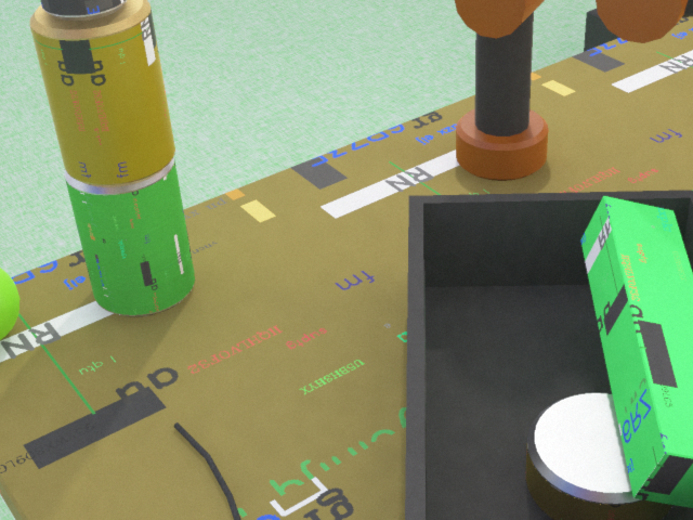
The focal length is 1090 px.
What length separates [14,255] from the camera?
2468 mm

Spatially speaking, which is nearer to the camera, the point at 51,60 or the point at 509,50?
the point at 51,60

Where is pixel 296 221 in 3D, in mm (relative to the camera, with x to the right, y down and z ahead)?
(-40, -31, 873)

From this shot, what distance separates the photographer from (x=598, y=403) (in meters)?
0.630

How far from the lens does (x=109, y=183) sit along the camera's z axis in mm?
712

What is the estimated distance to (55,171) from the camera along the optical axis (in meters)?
2.760

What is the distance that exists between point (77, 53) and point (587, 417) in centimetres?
36.9

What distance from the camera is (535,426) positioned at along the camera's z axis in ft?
2.031

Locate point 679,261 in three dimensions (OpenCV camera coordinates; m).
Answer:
(0.201, 0.001, 0.656)

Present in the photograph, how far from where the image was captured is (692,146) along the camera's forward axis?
36.68 inches

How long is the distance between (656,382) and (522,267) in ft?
0.697

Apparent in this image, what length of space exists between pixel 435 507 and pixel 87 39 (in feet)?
1.120

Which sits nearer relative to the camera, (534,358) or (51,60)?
(51,60)

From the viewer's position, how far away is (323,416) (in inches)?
27.17

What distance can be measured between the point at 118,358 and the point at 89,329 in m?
0.041

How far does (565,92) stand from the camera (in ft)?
3.364
